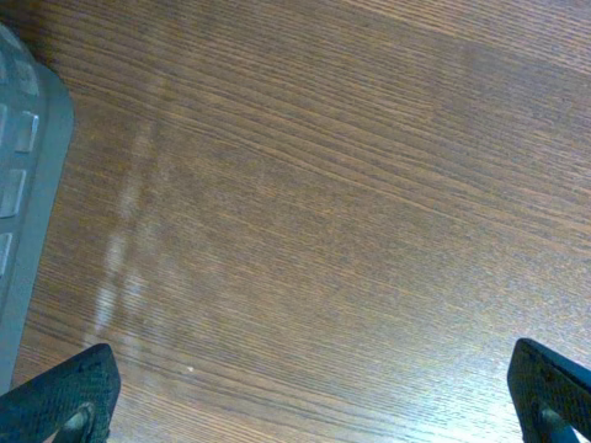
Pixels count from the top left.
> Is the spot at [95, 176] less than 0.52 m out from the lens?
Yes.
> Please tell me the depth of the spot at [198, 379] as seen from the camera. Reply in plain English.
Maybe 0.273 m.
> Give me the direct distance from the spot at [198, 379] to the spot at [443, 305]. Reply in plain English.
My estimate is 0.170 m.
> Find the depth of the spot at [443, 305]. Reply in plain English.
Its depth is about 0.248 m.
